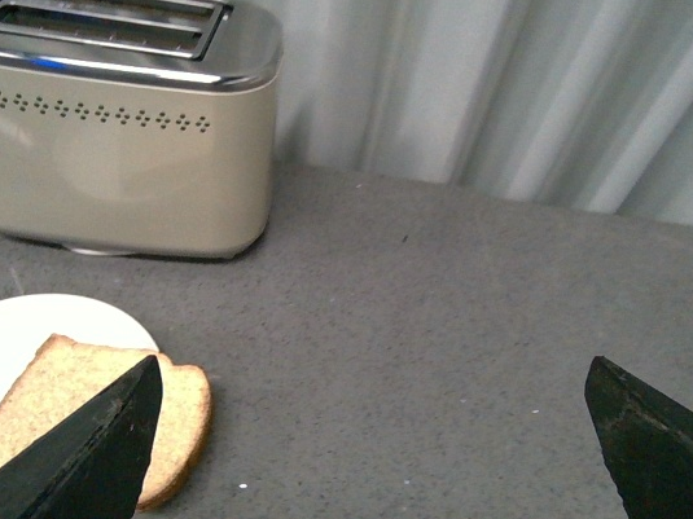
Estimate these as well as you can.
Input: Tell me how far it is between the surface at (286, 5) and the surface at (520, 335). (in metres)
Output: 0.393 meters
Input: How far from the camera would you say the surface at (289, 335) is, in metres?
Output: 0.417 meters
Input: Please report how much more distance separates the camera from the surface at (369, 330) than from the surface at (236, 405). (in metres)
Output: 0.070 meters
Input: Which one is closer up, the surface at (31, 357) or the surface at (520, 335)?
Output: the surface at (31, 357)
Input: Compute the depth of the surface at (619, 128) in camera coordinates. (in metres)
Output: 0.591 meters
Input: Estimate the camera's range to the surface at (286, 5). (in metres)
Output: 0.517 meters
